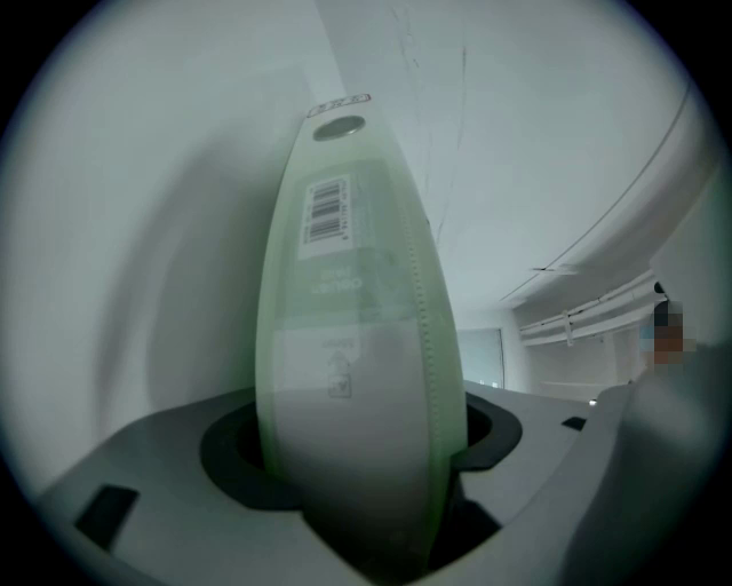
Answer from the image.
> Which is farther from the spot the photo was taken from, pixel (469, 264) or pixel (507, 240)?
pixel (469, 264)
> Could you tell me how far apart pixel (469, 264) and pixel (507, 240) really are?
about 334 millimeters
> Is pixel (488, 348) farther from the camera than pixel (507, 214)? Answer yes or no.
yes
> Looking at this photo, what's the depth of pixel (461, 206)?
about 690 millimeters
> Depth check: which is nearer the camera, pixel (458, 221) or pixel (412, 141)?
pixel (412, 141)
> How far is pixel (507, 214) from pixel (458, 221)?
about 262 millimeters
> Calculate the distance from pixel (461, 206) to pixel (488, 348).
about 2199 millimeters
